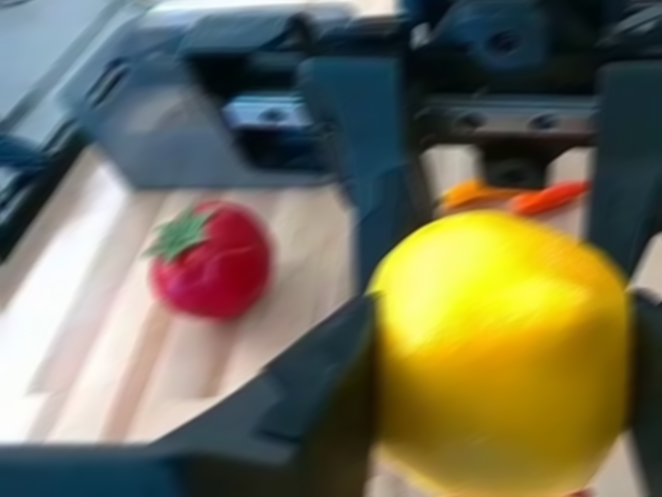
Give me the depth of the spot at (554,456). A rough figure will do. 9 cm
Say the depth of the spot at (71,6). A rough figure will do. 325 cm
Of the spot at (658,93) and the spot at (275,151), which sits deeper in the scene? the spot at (275,151)
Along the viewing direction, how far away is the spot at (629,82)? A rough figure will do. 12 cm
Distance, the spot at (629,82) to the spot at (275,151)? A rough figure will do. 11 cm
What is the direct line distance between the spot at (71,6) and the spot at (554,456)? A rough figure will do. 363 cm
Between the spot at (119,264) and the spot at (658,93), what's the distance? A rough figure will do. 39 cm
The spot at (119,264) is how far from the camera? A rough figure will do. 44 cm
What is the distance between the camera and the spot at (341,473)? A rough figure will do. 8 cm
